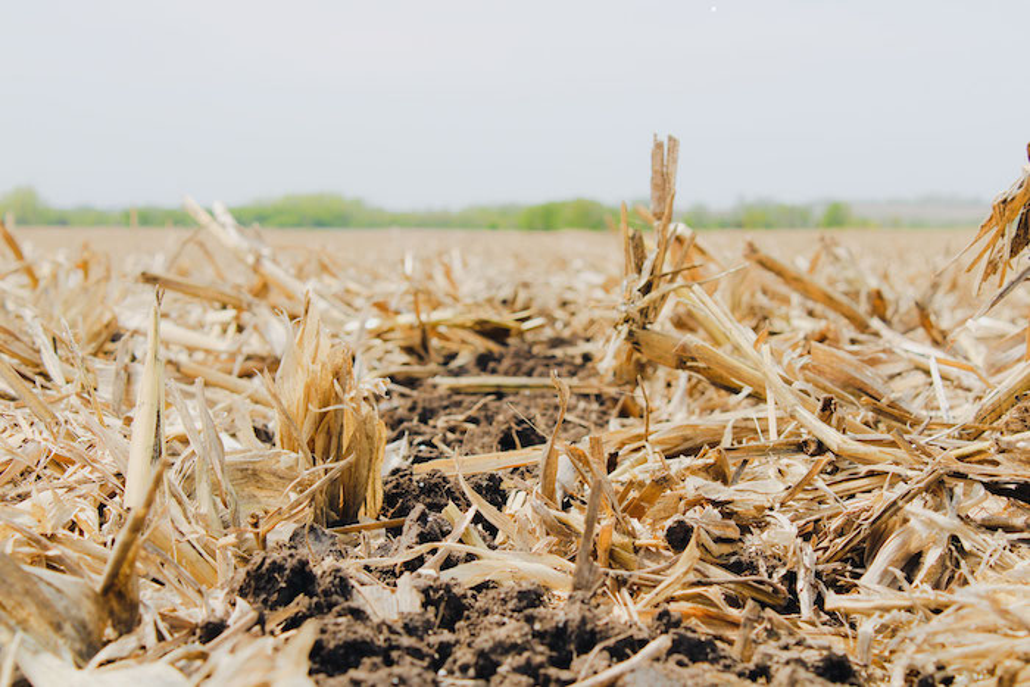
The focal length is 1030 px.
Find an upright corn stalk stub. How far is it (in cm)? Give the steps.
Pixel: (331, 424)
Edges: (308, 303), (355, 518)
Size in pixels = √((355 − 308)² + (518 − 303)²) = 220 px
Real size ≈ 14.0 cm
Distance from the camera = focal length × real size / size in pixels = 1030 × 14.0 / 220 = 65.5 cm
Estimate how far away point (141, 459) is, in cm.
58.4
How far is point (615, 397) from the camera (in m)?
0.981
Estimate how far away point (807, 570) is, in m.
0.591
